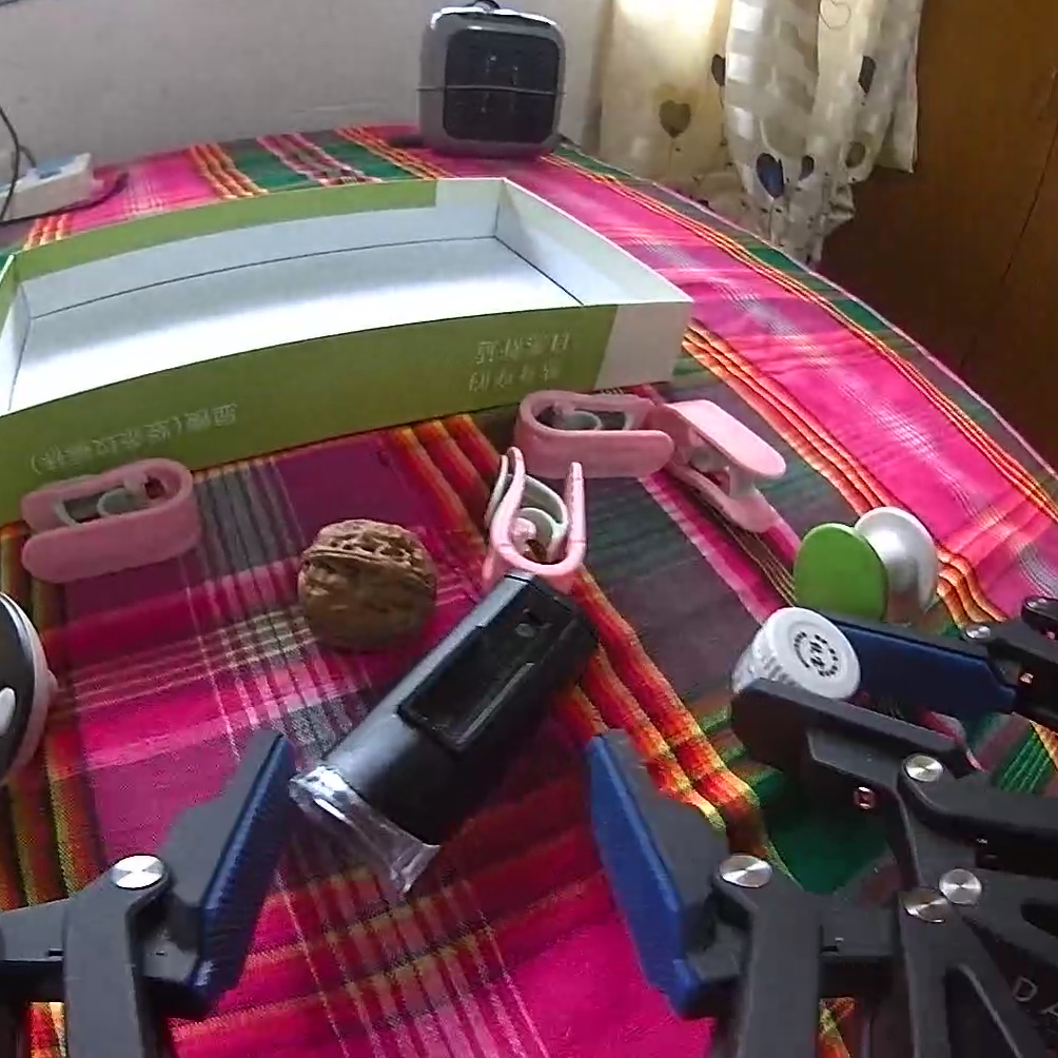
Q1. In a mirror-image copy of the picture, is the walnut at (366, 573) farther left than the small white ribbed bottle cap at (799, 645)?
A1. no

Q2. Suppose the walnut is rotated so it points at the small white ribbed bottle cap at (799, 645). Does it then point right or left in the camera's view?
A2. right

